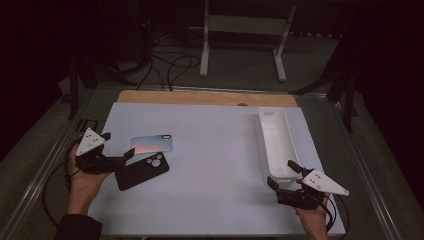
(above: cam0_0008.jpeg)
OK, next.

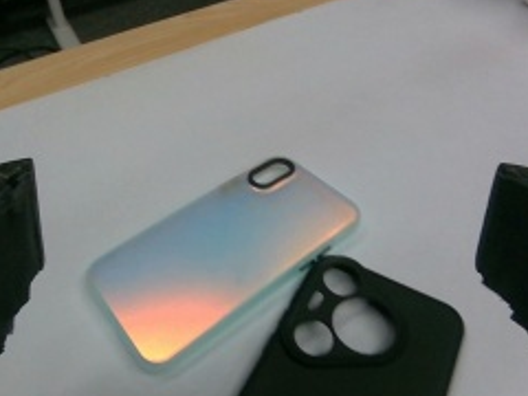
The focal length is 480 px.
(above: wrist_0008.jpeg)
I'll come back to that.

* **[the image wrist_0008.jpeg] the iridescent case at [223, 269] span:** 152 mm
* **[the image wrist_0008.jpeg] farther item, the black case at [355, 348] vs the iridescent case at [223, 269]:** the iridescent case
